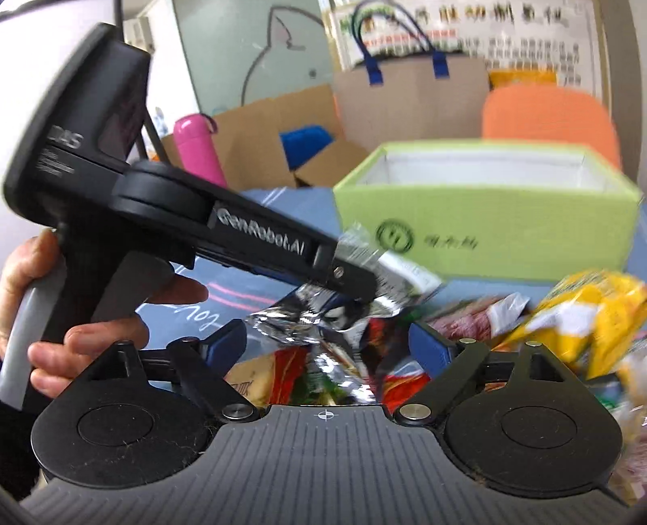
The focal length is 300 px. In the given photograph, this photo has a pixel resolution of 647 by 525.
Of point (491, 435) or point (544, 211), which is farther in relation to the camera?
point (544, 211)

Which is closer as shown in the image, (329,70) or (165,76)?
(329,70)

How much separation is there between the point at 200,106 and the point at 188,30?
465mm

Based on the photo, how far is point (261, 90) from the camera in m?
1.177

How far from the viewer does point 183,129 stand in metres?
0.433

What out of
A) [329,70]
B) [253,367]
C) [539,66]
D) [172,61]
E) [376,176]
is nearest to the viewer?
[253,367]

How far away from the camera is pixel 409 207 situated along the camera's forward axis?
24.2 centimetres

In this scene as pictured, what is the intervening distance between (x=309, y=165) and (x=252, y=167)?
119mm

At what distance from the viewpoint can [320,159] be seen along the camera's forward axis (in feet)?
2.148

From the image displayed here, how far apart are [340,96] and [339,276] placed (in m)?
0.778

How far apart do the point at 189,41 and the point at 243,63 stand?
42.1cm

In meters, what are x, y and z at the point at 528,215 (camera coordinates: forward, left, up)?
(0.197, -0.154, 0.032)

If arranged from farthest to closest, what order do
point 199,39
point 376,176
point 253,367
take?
point 199,39 > point 376,176 > point 253,367

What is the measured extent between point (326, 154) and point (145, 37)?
1644 millimetres

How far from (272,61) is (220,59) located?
324 mm

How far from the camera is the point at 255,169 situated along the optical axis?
0.597 metres

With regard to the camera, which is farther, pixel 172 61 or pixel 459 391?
pixel 172 61

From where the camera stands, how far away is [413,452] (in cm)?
4.5

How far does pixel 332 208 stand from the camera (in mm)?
446

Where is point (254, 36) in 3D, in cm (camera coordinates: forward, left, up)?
(101.9, 32.9, 95.5)

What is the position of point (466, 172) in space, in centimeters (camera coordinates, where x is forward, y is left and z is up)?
(34.3, -17.1, 10.6)

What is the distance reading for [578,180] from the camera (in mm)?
272

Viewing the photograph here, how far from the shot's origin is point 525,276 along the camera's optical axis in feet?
0.743
